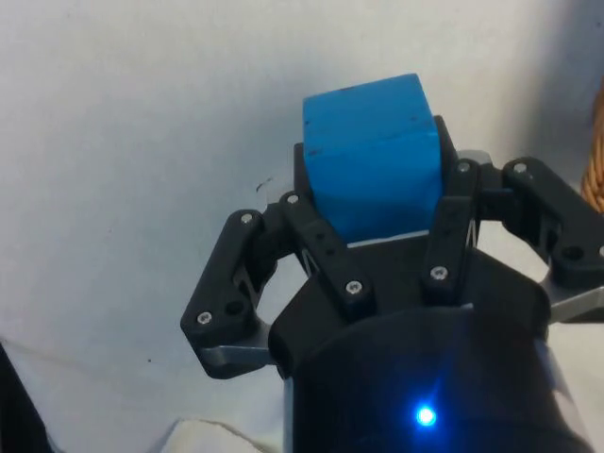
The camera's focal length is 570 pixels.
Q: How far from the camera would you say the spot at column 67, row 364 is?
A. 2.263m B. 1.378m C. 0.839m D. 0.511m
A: D
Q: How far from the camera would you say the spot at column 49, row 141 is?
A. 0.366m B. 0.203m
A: A
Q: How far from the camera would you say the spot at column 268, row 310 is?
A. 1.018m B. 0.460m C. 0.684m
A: B
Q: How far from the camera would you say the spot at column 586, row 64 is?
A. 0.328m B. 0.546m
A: A
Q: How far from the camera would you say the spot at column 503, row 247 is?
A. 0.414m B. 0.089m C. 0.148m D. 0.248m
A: A
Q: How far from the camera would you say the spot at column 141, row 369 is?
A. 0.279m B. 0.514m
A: B
